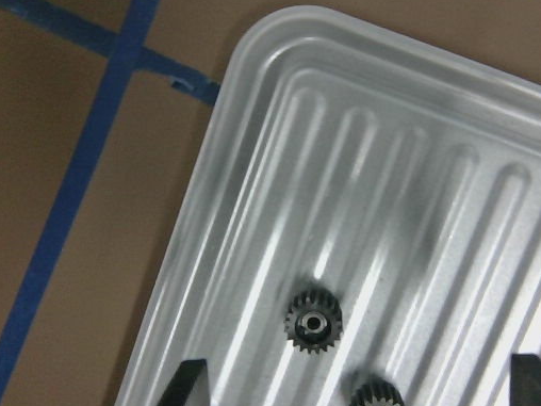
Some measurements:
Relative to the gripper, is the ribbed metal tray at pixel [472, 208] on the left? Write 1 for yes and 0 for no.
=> 0
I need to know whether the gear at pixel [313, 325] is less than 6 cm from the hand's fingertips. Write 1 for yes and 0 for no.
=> 1
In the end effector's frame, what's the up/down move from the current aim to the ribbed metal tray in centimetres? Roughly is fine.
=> up: 5 cm
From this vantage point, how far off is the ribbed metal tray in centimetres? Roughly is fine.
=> 18 cm
